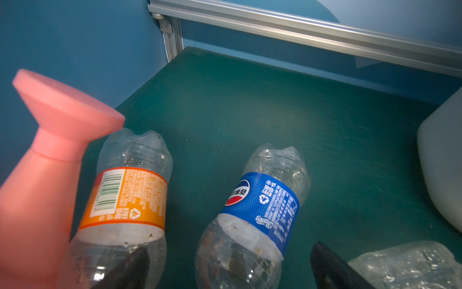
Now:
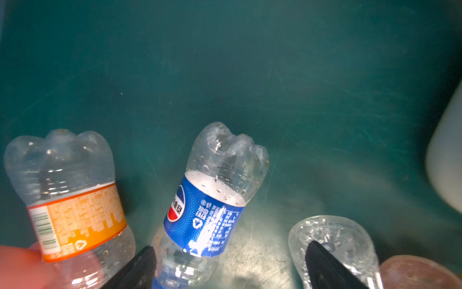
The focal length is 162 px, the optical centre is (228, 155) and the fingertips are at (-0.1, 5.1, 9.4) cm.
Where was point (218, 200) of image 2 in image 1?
[281, 182]
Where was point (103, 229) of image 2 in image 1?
[156, 212]
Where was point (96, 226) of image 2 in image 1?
[152, 205]
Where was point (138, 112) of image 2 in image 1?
[195, 152]
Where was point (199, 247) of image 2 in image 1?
[267, 225]
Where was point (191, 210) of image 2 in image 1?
[257, 189]
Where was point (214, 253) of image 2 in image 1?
[279, 245]
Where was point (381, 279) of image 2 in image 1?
out of view
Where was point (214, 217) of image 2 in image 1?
[279, 196]
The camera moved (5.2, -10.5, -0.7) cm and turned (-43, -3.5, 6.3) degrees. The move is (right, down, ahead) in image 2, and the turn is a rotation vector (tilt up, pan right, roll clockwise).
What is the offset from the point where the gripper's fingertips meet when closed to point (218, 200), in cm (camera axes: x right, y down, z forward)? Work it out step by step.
Same point in image 1: (281, 182)
Lens distortion: small
Corrected for the turn = (281, 182) rotated by (43, 3.5, -6.3) degrees = (300, 38)
Disparity in y = 38 - 200 = -162 px
Pixels from centre = 38 - 155 = -117 px
Depth = (focal length × move down - pixels from centre × move ahead) / disparity = (162 × (-10.5) - (-117) × (-0.7)) / (-162) = (-1701 - 81.9) / (-162) = -1782.9 / (-162) = 11.0 cm
Right of the camera ≈ -0.7 cm
Down from the camera ≈ 2.8 cm
From the fingertips = (right, down, depth) - fingertips = (-0.7, 2.8, 11.0) - (-0.1, 5.1, 9.4) = (-0.6, -2.3, 1.6) cm
Would closing now pinch that exact spot? no
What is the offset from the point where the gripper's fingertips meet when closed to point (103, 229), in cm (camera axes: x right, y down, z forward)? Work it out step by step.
Same point in image 1: (156, 212)
Lens distortion: small
Corrected for the turn = (156, 212) rotated by (43, 3.5, -6.3) degrees = (167, 92)
Disparity in y = 92 - 229 = -137 px
Pixels from centre = 92 - 155 = -63 px
Depth = (focal length × move down - pixels from centre × move ahead) / disparity = (162 × (-10.5) - (-63) × (-0.7)) / (-137) = (-1701 - 44.1) / (-137) = -1745.1 / (-137) = 12.7 cm
Right of the camera ≈ -9.8 cm
Down from the camera ≈ 5.4 cm
From the fingertips = (right, down, depth) - fingertips = (-9.8, 5.4, 12.7) - (-0.1, 5.1, 9.4) = (-9.7, 0.3, 3.3) cm
Would closing now pinch that exact spot? no
